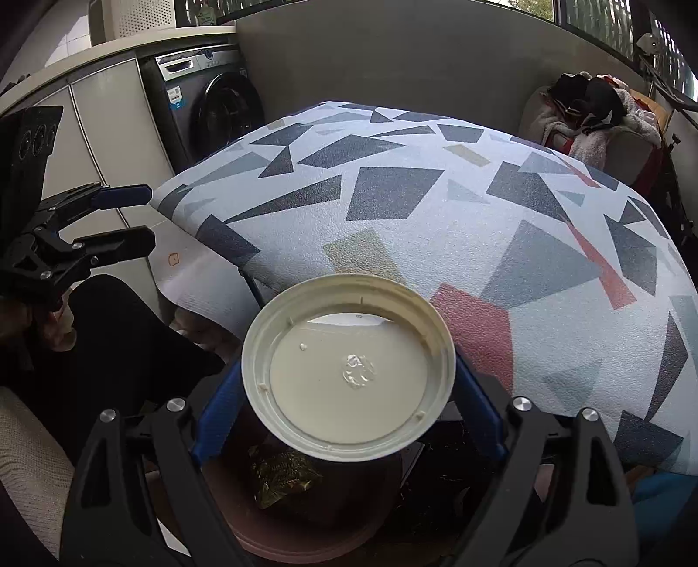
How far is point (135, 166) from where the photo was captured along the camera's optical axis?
0.543m

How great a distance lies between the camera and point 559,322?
0.504 ft

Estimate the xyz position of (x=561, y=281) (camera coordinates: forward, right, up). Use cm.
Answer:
(17.8, 18.2, -0.2)

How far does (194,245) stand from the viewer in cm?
84.2

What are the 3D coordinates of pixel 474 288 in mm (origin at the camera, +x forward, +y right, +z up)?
(185, 93, -6)

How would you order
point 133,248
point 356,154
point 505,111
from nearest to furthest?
point 133,248, point 356,154, point 505,111

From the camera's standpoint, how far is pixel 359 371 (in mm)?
112

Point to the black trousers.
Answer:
[113, 331]

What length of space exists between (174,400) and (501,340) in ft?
0.591

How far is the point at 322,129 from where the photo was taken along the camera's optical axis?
0.490 meters

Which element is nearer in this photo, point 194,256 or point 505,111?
point 194,256

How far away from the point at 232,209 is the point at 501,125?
1.316 meters

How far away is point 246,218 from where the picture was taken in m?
0.279

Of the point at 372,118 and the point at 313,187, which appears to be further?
the point at 372,118

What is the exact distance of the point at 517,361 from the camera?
0.465 ft

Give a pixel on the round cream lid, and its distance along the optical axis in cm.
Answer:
[349,370], 11.2 cm

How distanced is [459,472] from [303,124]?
86.3cm

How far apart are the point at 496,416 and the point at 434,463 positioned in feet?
1.853

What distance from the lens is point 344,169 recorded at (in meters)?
0.338
